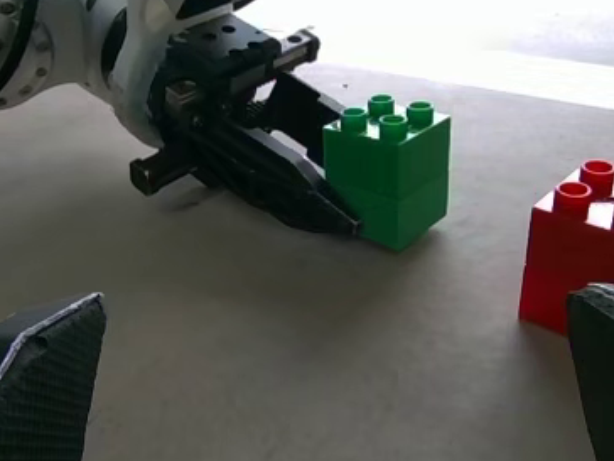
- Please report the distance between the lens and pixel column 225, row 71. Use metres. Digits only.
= 0.244
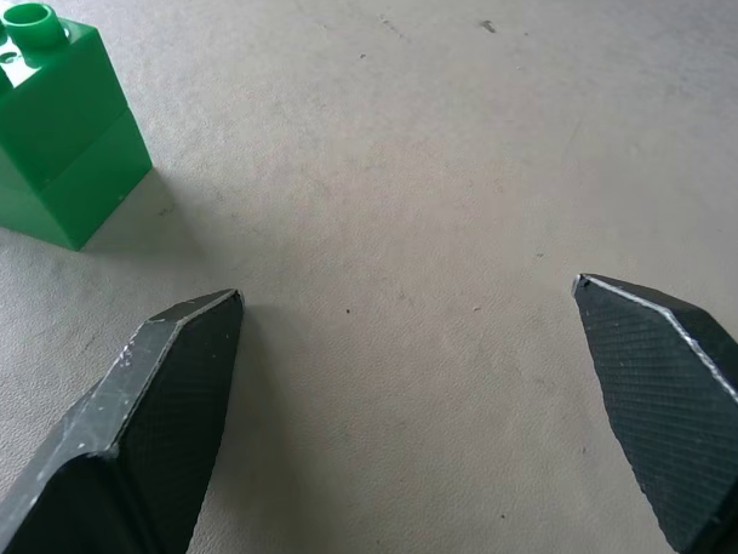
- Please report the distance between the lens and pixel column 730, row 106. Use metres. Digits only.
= 0.164
